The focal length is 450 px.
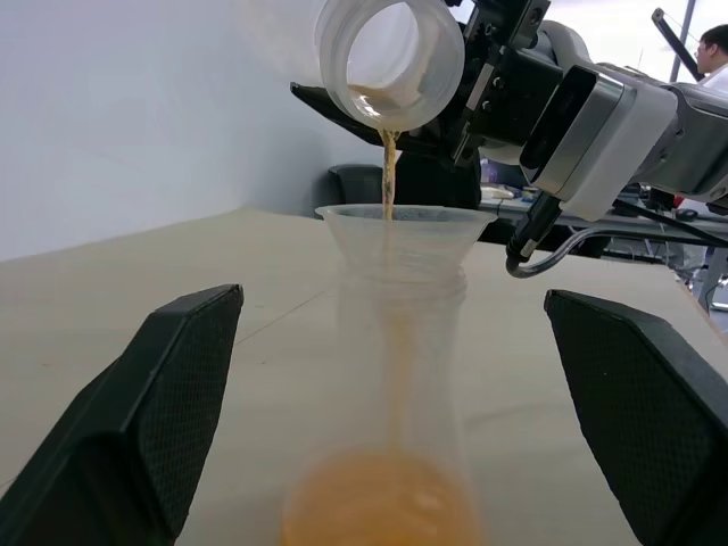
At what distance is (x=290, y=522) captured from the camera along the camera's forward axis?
207 mm

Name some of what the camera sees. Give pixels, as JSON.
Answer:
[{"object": "funnel", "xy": [393, 228]}]

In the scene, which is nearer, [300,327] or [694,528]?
[694,528]

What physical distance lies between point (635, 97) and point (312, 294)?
373 mm

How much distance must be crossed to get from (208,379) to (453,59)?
13.6 centimetres

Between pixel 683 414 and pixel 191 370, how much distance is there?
72 mm

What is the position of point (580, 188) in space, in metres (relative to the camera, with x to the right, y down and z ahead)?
(0.084, -0.033, 0.171)

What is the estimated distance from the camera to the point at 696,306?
1.782ft

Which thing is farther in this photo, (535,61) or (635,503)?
(535,61)

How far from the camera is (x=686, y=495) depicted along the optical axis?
0.199 feet

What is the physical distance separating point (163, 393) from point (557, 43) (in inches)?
7.67

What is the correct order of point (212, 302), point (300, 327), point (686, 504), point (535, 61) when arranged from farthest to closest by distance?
1. point (300, 327)
2. point (535, 61)
3. point (212, 302)
4. point (686, 504)

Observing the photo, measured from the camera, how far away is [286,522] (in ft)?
0.679

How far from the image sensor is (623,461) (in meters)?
0.072

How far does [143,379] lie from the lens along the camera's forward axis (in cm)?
6.1

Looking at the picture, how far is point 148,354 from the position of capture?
0.065 m

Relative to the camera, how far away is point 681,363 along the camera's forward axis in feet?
0.212

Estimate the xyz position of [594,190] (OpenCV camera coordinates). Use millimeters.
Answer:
(88, -32, 170)
